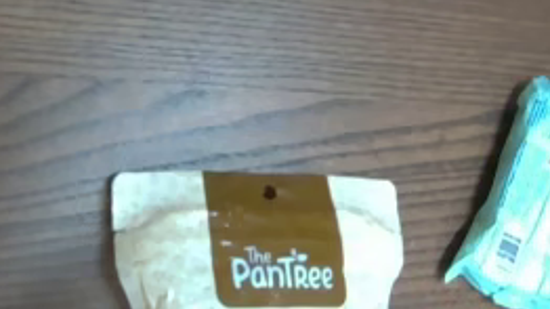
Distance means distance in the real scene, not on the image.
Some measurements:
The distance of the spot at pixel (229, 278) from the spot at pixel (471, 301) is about 15.2 centimeters.
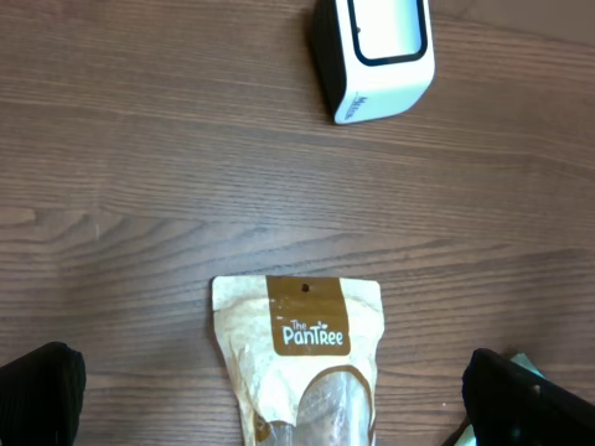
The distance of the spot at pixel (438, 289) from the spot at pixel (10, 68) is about 42.4 centimeters.
